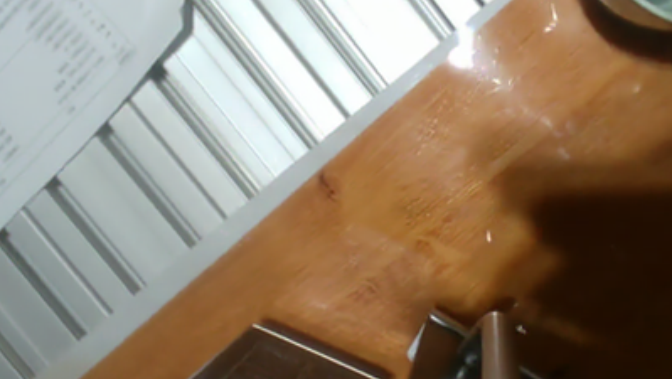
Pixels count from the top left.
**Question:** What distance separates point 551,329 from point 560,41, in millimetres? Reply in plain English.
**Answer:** The distance from point 551,329 to point 560,41 is 150 mm.

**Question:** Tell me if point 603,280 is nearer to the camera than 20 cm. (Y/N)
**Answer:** N

